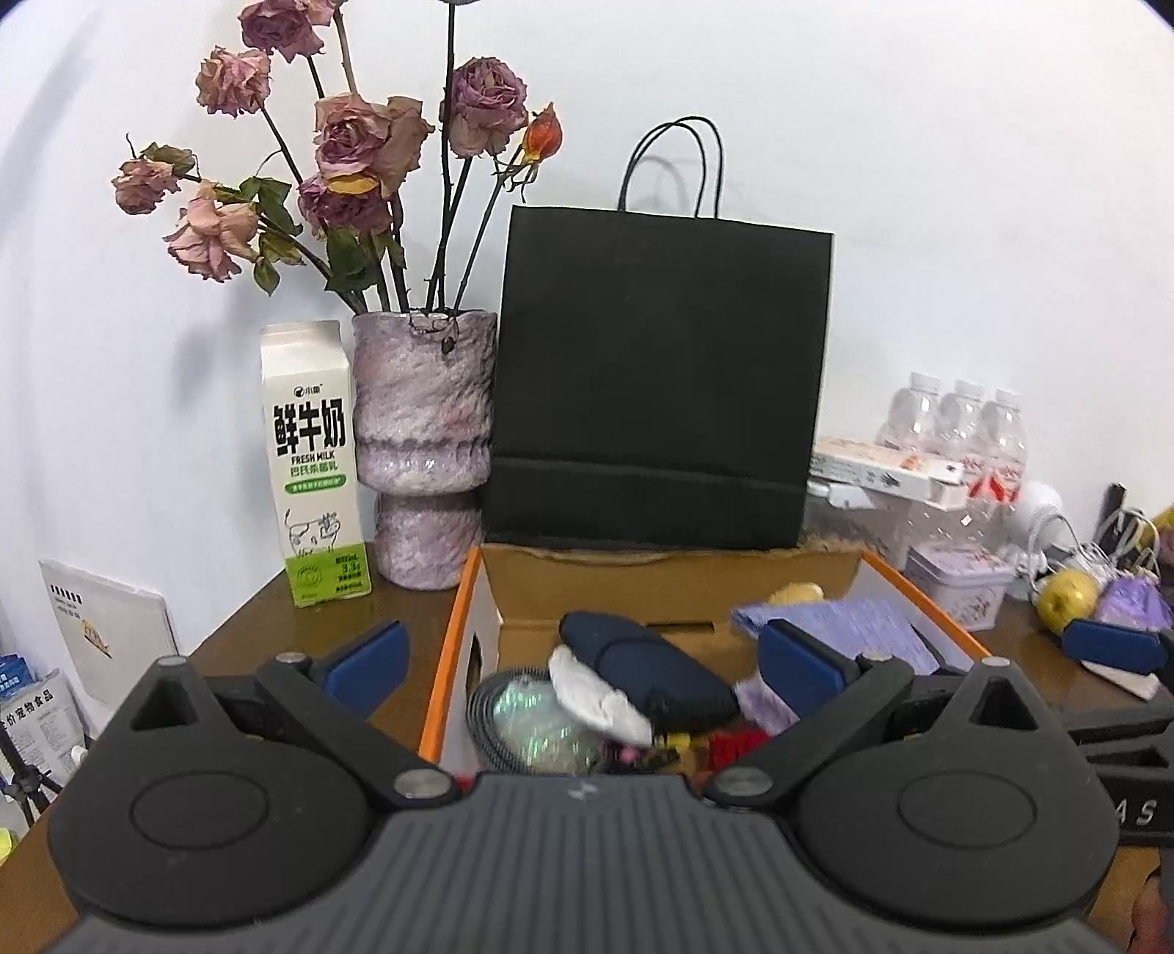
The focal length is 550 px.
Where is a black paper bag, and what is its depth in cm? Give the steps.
Pixel: (662, 346)
Endpoints: (496, 369), (818, 400)
Size in the image = √((818 - 496)² + (400 - 369)²) = 323 px
Real size ≈ 24.9 cm
Depth = focal length · real size / size in the image = 550 · 24.9 / 323 = 42.4 cm
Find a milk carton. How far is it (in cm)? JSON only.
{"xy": [303, 359], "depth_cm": 38.0}
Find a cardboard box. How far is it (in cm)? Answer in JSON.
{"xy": [515, 594], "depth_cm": 41.2}
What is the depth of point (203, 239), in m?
0.273
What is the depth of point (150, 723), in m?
0.064
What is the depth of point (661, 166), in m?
0.452
